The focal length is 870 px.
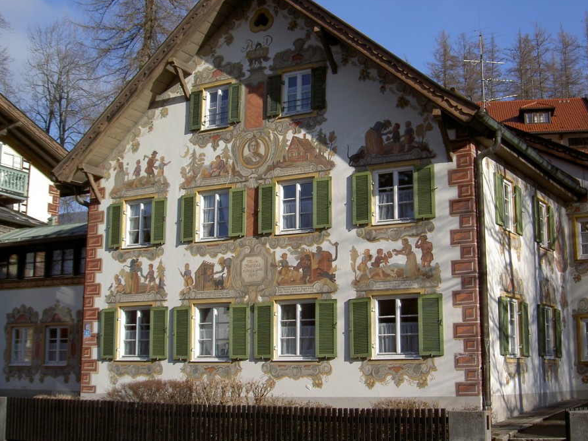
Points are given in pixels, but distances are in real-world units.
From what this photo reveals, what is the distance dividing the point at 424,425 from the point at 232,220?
9449 millimetres

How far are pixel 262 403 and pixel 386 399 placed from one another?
2.64m

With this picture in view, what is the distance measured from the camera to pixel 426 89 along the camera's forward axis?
61.5 feet

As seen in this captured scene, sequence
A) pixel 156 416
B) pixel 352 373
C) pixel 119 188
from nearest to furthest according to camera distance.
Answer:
pixel 156 416 → pixel 352 373 → pixel 119 188

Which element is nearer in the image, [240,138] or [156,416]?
[156,416]

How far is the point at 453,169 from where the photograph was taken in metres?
18.9

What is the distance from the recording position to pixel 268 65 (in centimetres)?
2188

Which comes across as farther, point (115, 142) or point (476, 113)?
point (115, 142)

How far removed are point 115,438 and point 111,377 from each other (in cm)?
610

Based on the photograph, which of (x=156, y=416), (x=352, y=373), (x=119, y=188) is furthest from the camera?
(x=119, y=188)

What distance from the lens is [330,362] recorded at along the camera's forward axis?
770 inches

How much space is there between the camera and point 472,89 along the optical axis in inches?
2560

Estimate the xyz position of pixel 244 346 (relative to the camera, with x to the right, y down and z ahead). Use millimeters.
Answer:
(-1183, 3010, 20820)

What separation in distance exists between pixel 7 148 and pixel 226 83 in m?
15.7

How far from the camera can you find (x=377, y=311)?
63.4ft

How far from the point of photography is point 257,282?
20.9 metres

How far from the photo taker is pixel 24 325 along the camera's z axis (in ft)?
91.2

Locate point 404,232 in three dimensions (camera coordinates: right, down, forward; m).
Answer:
(2.47, 0.26, 19.26)

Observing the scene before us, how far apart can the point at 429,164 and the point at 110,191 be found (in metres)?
9.34

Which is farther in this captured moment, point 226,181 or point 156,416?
point 226,181

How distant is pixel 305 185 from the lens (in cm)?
2091

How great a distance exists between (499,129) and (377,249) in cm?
378

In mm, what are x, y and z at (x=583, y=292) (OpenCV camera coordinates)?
(8536, 2110, 25310)
